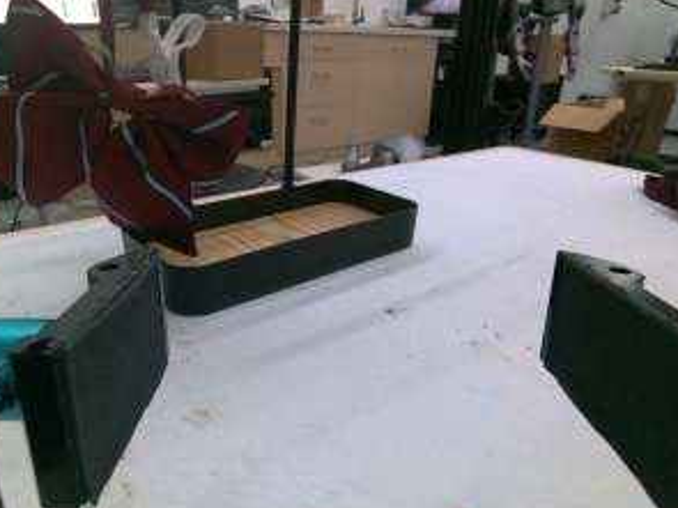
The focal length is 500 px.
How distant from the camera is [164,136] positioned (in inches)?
10.37

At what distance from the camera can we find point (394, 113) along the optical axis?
3397 millimetres

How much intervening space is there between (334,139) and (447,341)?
9.785 ft

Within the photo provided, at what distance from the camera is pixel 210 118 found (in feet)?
0.831

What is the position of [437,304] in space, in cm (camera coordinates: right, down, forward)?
(5.8, 3.0, 30.0)

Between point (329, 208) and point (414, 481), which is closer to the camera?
point (414, 481)

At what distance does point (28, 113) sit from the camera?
0.810 feet

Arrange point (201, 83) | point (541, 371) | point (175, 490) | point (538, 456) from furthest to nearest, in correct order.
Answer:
point (201, 83)
point (541, 371)
point (538, 456)
point (175, 490)

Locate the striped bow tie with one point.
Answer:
[102, 134]

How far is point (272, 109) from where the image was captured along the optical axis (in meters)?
2.851

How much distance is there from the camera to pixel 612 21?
12.036 feet

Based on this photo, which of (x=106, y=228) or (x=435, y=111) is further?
(x=435, y=111)

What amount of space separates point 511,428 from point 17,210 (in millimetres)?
2589

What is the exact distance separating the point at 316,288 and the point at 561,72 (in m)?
3.879

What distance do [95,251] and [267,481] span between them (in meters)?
0.244

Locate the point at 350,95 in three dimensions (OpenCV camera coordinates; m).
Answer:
(0.068, -0.982, 3.102)

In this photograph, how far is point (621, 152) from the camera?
229.5 centimetres

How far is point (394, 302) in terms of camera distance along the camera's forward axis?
30.1 centimetres

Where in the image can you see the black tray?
(299, 237)
